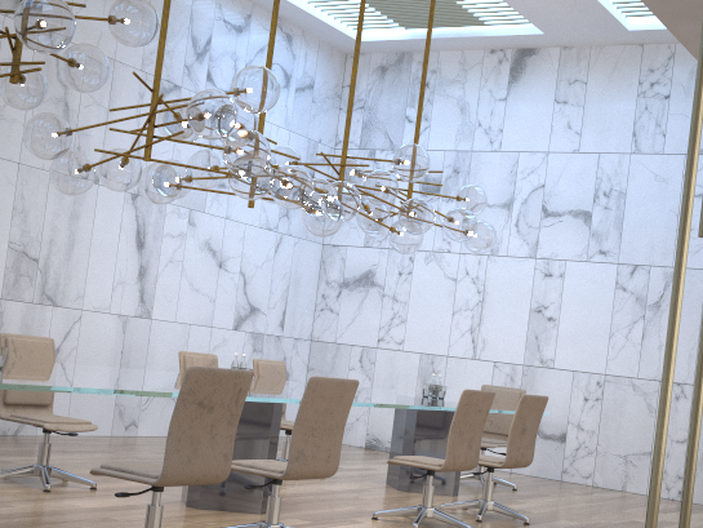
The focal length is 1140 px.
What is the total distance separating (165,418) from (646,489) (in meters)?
5.29

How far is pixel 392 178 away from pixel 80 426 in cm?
305

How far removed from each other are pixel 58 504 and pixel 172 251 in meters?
5.60

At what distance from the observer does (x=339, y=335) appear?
47.7 ft

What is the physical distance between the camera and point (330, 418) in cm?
640

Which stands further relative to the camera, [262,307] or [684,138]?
[262,307]

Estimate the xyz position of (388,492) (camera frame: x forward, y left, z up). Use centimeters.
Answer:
(971, -32, -195)

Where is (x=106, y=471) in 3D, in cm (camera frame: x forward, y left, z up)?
(552, 118, -100)

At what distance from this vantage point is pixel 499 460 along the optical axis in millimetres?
8756

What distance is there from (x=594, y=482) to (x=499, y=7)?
5337 mm

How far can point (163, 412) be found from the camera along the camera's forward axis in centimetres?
1249

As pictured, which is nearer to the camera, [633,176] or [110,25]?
[110,25]

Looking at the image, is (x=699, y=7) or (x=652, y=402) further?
(x=652, y=402)

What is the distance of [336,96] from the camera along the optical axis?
14914 mm

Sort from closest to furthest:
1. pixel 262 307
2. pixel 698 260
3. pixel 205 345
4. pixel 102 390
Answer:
pixel 102 390 < pixel 698 260 < pixel 205 345 < pixel 262 307

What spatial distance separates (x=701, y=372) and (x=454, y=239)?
678cm

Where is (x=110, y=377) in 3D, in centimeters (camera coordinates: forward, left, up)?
(665, 139, -66)

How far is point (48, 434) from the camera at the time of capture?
7.90 metres

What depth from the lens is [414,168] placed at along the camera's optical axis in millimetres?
8318

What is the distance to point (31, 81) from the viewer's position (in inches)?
263

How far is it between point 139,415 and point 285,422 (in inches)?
102

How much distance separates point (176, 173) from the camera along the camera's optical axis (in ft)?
25.2

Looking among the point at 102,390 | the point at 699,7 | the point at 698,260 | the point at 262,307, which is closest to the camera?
the point at 699,7
